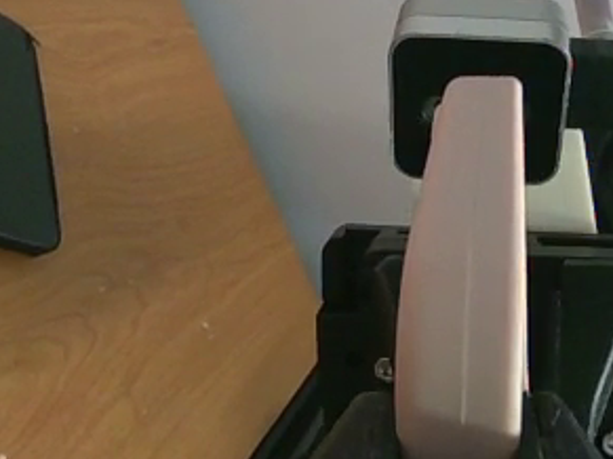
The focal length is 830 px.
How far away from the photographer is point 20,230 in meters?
0.461

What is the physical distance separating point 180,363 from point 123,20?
0.288 meters

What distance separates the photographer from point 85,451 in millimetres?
460

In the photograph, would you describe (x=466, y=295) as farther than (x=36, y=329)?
No

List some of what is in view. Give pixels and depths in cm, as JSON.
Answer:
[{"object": "case", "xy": [468, 268], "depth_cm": 8.6}]

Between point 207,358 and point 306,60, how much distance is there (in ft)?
1.146

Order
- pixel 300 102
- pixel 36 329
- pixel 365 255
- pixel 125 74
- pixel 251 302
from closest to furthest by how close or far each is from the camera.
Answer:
pixel 365 255 → pixel 36 329 → pixel 125 74 → pixel 251 302 → pixel 300 102

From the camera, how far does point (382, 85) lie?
0.814 m

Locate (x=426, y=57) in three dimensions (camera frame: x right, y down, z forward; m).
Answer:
(0.027, -0.039, 0.185)

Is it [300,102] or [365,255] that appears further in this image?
[300,102]

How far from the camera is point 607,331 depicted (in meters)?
0.176

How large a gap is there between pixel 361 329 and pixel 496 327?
0.494 feet

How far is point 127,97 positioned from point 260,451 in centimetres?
27.7

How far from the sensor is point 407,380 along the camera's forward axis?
83 mm

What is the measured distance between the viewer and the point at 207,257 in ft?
2.166

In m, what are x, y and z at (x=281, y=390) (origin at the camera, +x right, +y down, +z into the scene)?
(-0.017, 0.127, 0.688)

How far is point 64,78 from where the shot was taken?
57.3 centimetres

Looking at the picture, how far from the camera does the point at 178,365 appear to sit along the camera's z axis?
0.569 meters
